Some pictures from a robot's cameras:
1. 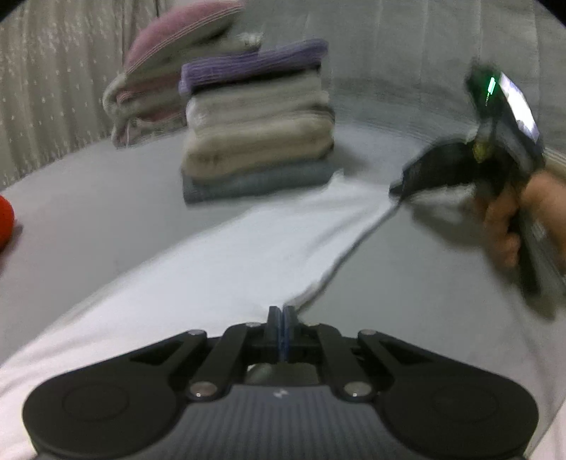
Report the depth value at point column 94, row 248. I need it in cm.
~24.2 cm

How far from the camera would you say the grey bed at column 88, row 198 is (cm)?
~37.3 cm

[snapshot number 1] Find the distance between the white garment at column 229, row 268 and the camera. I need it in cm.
~20.8 cm

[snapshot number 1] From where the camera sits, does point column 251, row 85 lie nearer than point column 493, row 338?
no

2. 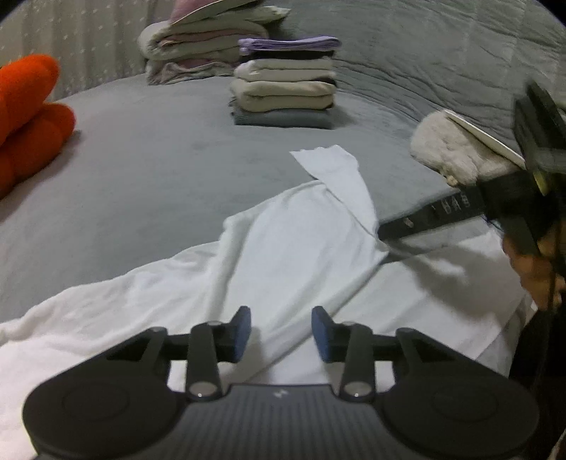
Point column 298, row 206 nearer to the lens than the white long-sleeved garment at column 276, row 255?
no

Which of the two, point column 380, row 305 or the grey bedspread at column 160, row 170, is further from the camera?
the grey bedspread at column 160, row 170

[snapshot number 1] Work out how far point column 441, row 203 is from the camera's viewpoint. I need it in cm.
~28.2 cm

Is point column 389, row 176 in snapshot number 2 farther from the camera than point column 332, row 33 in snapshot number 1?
no

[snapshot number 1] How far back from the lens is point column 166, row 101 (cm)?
~71.1 cm

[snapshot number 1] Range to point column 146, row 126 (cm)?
~70.5 cm

